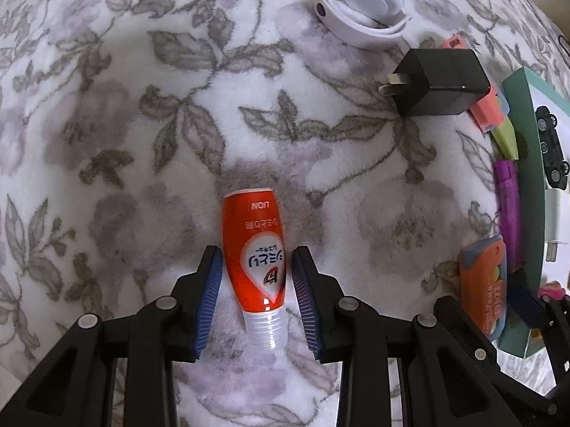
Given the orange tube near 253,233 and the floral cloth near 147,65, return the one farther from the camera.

the floral cloth

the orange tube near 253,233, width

1.0in

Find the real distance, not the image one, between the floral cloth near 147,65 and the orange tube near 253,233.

4.6in

